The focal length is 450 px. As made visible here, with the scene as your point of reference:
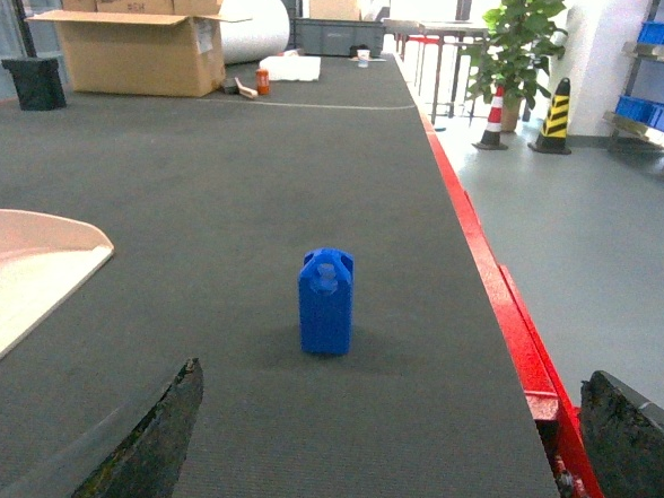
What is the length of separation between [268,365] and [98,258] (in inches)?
11.58

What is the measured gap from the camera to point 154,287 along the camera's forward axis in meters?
0.523

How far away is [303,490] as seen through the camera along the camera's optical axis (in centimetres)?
30.3

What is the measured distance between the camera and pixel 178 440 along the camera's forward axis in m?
0.087

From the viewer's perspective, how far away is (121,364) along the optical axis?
40.9 centimetres

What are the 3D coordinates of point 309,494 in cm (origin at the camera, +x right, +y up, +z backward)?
(-1.5, -16.5, -30.1)

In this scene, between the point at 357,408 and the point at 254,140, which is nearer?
the point at 357,408

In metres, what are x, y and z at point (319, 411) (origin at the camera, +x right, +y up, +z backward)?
(-0.010, -0.131, -0.362)

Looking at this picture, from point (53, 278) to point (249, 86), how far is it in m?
1.406

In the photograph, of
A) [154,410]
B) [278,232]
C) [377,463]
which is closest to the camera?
[154,410]

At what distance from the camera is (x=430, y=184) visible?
0.849 metres

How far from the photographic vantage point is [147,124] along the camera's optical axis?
120.8 cm

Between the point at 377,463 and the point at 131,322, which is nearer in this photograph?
the point at 377,463

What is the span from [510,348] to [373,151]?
67.9 centimetres

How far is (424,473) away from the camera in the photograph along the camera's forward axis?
31.3 centimetres

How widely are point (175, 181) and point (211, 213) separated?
0.176m

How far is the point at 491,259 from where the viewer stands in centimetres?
59.8

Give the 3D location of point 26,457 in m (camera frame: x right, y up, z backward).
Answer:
(-0.218, -0.150, -0.326)

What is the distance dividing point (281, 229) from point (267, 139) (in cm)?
49.9

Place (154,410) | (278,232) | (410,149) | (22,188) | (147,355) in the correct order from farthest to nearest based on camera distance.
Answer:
(410,149) > (22,188) > (278,232) > (147,355) > (154,410)

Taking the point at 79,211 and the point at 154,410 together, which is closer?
the point at 154,410

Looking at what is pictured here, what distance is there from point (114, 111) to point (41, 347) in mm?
1103

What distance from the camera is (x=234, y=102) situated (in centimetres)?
150.1
